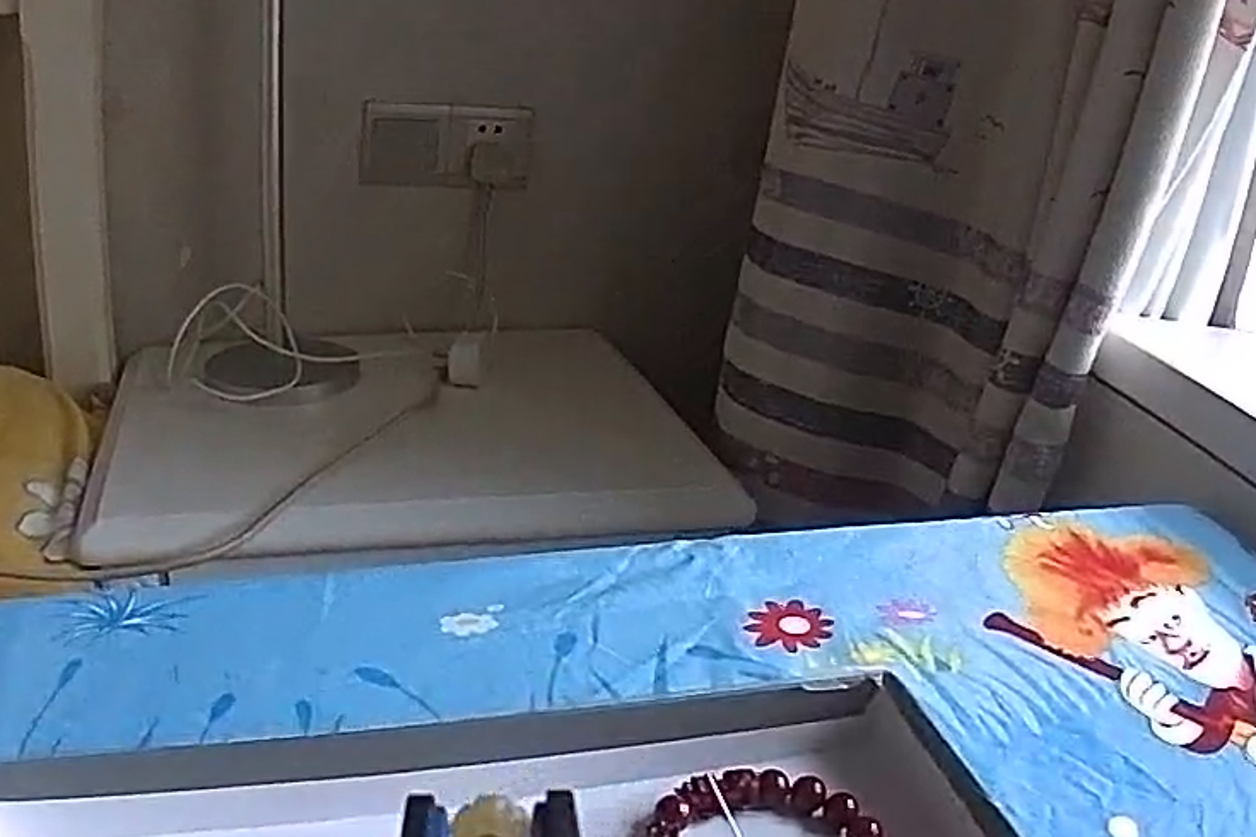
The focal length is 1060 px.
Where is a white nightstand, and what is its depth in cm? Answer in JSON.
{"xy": [557, 453], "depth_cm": 87.9}
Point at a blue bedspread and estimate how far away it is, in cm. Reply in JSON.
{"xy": [1231, 791], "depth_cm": 33.3}
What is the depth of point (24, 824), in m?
0.280
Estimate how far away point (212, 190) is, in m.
0.990
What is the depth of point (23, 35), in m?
0.816
